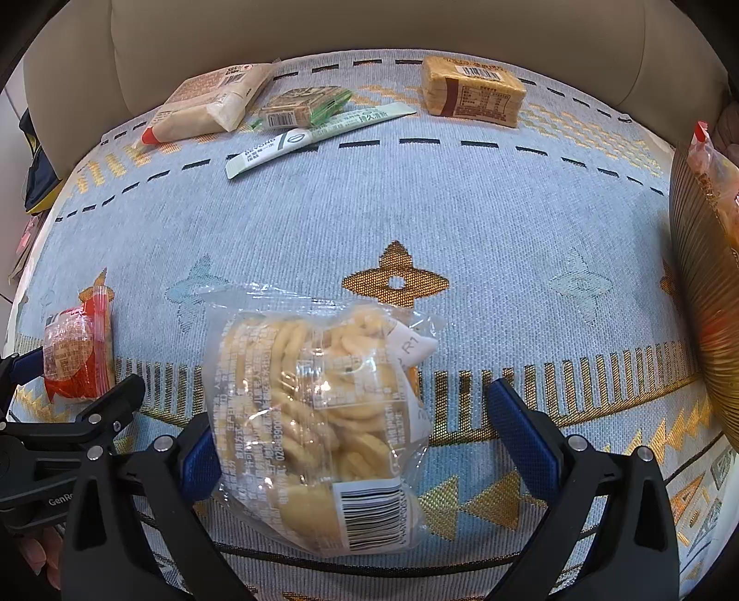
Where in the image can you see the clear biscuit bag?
(319, 416)

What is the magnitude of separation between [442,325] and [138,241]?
0.179 metres

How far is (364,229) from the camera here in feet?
0.422

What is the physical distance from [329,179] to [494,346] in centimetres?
11.8

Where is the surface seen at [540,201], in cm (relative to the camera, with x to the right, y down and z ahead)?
(10.0, -5.9, 13.9)

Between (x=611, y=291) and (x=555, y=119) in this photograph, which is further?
(x=555, y=119)

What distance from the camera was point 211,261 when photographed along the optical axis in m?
0.122

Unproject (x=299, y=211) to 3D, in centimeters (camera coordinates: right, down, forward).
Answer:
(-3.6, -4.5, 13.4)

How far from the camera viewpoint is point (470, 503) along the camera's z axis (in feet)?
0.263

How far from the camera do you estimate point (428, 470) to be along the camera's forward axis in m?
0.087

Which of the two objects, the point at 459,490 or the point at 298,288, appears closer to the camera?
the point at 459,490

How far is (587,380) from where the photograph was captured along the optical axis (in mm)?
97

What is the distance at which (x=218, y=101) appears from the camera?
155 mm

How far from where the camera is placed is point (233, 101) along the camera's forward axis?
0.542 feet

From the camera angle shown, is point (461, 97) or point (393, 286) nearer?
point (393, 286)

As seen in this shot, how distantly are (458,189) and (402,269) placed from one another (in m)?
0.061

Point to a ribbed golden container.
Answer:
[702,287]

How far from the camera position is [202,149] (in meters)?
0.169

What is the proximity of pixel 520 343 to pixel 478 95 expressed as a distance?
0.559 feet
